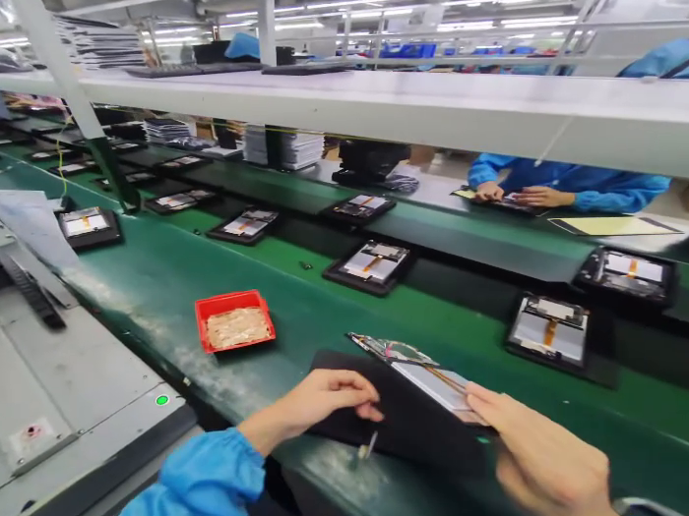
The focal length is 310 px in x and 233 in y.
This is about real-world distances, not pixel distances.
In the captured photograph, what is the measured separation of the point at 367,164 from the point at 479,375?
996 millimetres

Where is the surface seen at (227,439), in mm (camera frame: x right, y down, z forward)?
(-121, 250, 295)

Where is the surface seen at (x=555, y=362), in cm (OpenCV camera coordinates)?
(35.3, 24.0, 59.2)

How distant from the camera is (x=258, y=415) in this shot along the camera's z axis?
317 mm

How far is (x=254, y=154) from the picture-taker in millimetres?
1461

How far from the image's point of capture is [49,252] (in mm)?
545

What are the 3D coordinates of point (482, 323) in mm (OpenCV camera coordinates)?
(262, 173, 657)

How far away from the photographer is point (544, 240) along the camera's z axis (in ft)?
3.26

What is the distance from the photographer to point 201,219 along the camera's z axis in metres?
0.94

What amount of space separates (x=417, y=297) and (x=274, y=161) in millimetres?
1098

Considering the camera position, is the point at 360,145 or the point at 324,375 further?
the point at 360,145

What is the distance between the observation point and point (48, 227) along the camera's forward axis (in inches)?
19.69

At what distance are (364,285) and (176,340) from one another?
1.381ft

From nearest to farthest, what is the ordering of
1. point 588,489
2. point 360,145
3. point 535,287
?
point 588,489
point 535,287
point 360,145

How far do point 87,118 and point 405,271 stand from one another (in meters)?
0.95

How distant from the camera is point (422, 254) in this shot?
34.16 inches

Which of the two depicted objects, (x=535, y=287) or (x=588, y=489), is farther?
(x=535, y=287)

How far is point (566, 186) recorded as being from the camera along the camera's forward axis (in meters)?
1.32

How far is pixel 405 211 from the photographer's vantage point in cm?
110.0

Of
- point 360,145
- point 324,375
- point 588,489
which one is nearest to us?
point 588,489

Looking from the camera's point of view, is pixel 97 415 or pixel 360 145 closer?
pixel 97 415

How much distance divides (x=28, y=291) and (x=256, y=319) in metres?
0.53

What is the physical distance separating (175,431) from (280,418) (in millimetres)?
368
